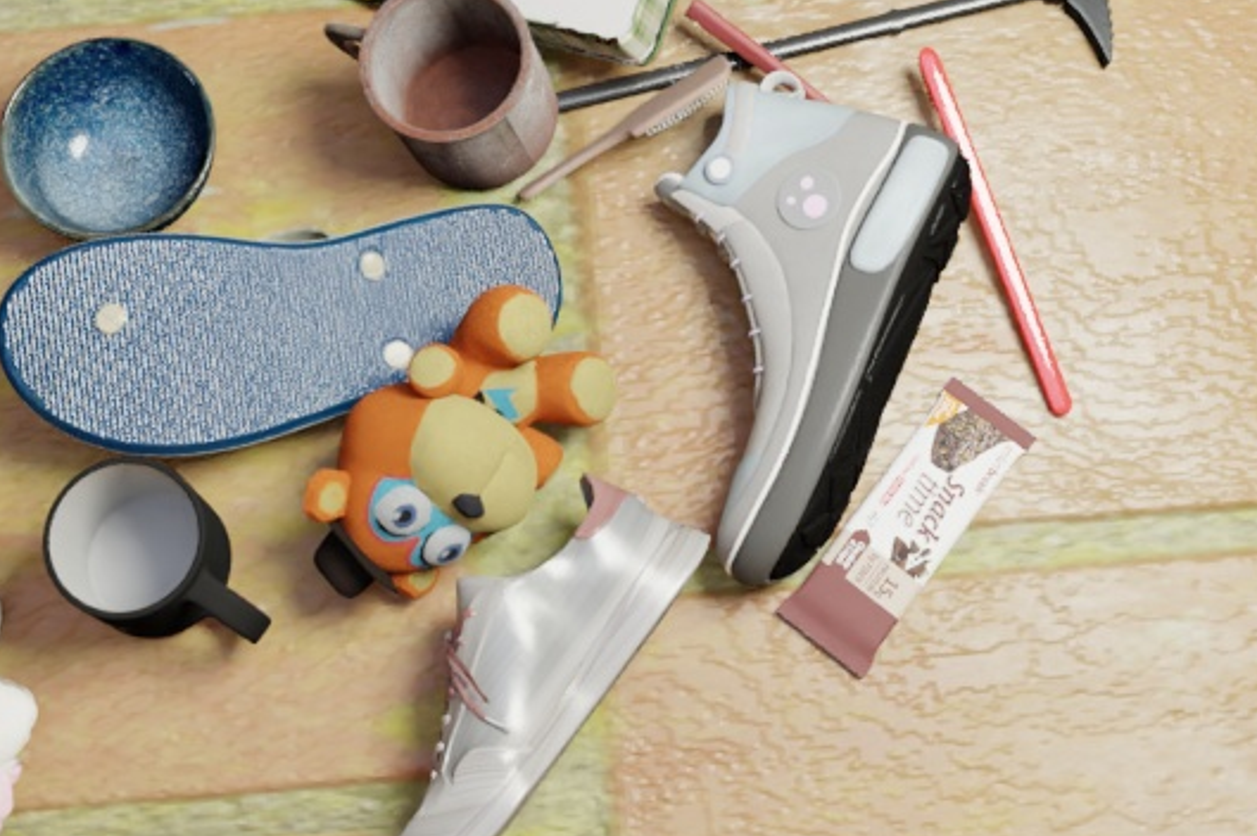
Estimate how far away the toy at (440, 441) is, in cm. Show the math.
Opposite edges: (341, 595), (593, 353)
Real size parallel to the image plane ~ 17.6 cm
Size in the image = sqrt((593 - 341)**2 + (595 - 353)**2) = 349 px
Focal length ~ 2180 px
Depth = focal length * real size / size in the image = 2180 * 17.6 / 349 = 109.9 cm
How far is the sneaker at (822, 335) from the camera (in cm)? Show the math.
Opposite edges: (914, 123), (728, 576)
Real size parallel to the image plane ~ 25.7 cm
Size in the image = sqrt((914 - 728)**2 + (576 - 123)**2) = 490 px
Depth = focal length * real size / size in the image = 2180 * 25.7 / 490 = 114.3 cm
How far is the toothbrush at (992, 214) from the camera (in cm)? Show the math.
Opposite edges: (922, 49), (1064, 417)
Real size parallel to the image plane ~ 21.5 cm
Size in the image = sqrt((1064 - 922)**2 + (417 - 49)**2) = 394 px
Depth = focal length * real size / size in the image = 2180 * 21.5 / 394 = 119.0 cm
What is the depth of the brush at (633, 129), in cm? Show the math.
Opposite edges: (524, 202), (731, 65)
Real size parallel to the image plane ~ 13.5 cm
Size in the image = sqrt((731 - 524)**2 + (202 - 65)**2) = 248 px
Depth = focal length * real size / size in the image = 2180 * 13.5 / 248 = 118.7 cm
